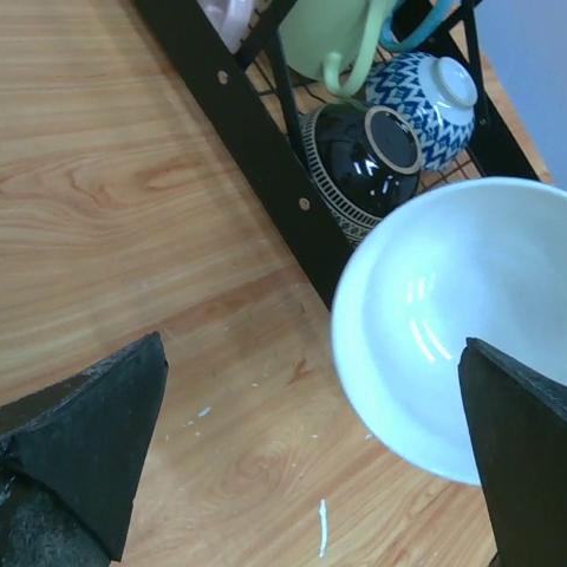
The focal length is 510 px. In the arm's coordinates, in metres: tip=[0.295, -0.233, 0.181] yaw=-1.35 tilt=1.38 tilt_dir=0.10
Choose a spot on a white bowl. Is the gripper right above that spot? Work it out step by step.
White bowl: pixel (494, 308)
Going straight down, the gripper lands at: (145, 435)
Offset right in the image ≈ 0.079 m
Offset up in the image ≈ 0.031 m
Image right, in the arm's axes = (cos(yaw), sin(yaw)) = (cos(-1.35), sin(-1.35)) = (0.219, -0.976)
Image up, in the arm's axes = (-sin(yaw), cos(yaw)) = (0.976, 0.219)
Move = offset right · image right + offset up · image up = 0.079 · (0.219, -0.976) + 0.031 · (0.976, 0.219) = (0.048, -0.070) m
New position = tip + move = (0.295, -0.233) + (0.048, -0.070) = (0.343, -0.303) m
Length of the move = √(0.048² + (-0.070)²) = 0.085 m
Lined up (within 0.02 m)? 0.085 ≥ 0.02, so no
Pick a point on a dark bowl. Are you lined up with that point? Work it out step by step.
Dark bowl: pixel (353, 158)
Going straight down, the gripper lands at: (145, 435)
Offset right in the image ≈ 0.088 m
Offset up in the image ≈ 0.178 m
Image right, in the arm's axes = (cos(yaw), sin(yaw)) = (cos(-1.35), sin(-1.35)) = (0.219, -0.976)
Image up, in the arm's axes = (-sin(yaw), cos(yaw)) = (0.976, 0.219)
Move = offset right · image right + offset up · image up = 0.088 · (0.219, -0.976) + 0.178 · (0.976, 0.219) = (0.193, -0.047) m
New position = tip + move = (0.295, -0.233) + (0.193, -0.047) = (0.488, -0.280) m
Length of the move = √(0.193² + (-0.047)²) = 0.199 m
Lined up (within 0.02 m)? 0.199 ≥ 0.02, so no
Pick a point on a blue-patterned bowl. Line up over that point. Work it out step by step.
Blue-patterned bowl: pixel (421, 95)
Going straight down, the gripper lands at: (145, 435)
Offset right in the image ≈ 0.167 m
Offset up in the image ≈ 0.289 m
Image right, in the arm's axes = (cos(yaw), sin(yaw)) = (cos(-1.35), sin(-1.35)) = (0.219, -0.976)
Image up, in the arm's axes = (-sin(yaw), cos(yaw)) = (0.976, 0.219)
Move = offset right · image right + offset up · image up = 0.167 · (0.219, -0.976) + 0.289 · (0.976, 0.219) = (0.319, -0.100) m
New position = tip + move = (0.295, -0.233) + (0.319, -0.100) = (0.614, -0.333) m
Length of the move = √(0.319² + (-0.100)²) = 0.334 m
Already lined up (within 0.02 m)? 0.334 ≥ 0.02, so no
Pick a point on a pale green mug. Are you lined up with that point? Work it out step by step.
Pale green mug: pixel (333, 36)
Going straight down, the gripper lands at: (145, 435)
Offset right in the image ≈ 0.071 m
Offset up in the image ≈ 0.286 m
Image right, in the arm's axes = (cos(yaw), sin(yaw)) = (cos(-1.35), sin(-1.35)) = (0.219, -0.976)
Image up, in the arm's axes = (-sin(yaw), cos(yaw)) = (0.976, 0.219)
Move = offset right · image right + offset up · image up = 0.071 · (0.219, -0.976) + 0.286 · (0.976, 0.219) = (0.295, -0.007) m
New position = tip + move = (0.295, -0.233) + (0.295, -0.007) = (0.590, -0.240) m
Length of the move = √(0.295² + (-0.007)²) = 0.295 m
Lined up (within 0.02 m)? 0.295 ≥ 0.02, so no
